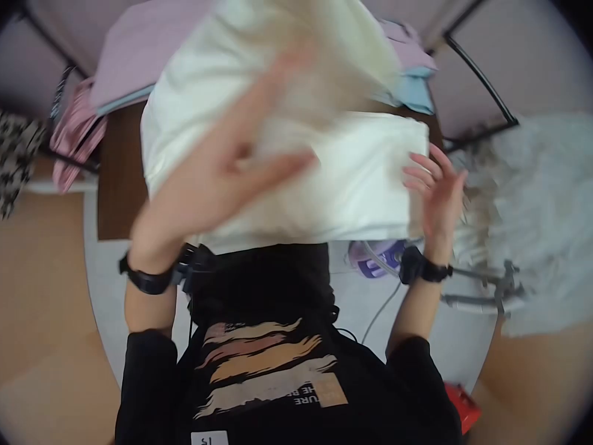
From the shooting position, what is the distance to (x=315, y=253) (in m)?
0.579

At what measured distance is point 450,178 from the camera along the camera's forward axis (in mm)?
300

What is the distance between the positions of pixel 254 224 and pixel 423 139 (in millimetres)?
377

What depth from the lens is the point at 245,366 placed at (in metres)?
0.227

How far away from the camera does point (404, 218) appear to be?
0.412 metres

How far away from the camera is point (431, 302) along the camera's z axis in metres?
0.347

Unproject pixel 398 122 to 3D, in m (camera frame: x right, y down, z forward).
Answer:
(0.203, -0.200, 0.388)

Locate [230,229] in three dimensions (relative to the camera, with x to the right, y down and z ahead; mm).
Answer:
(-113, 12, 382)

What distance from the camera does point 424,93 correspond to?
1.319ft

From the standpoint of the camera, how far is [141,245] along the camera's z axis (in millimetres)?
144

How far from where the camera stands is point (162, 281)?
0.605ft

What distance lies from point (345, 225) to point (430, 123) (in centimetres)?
32.7

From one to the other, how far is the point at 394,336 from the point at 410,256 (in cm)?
17.7

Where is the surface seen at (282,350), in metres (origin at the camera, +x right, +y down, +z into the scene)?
(-0.018, 0.173, 0.274)

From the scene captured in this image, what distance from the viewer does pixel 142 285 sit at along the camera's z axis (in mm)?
176
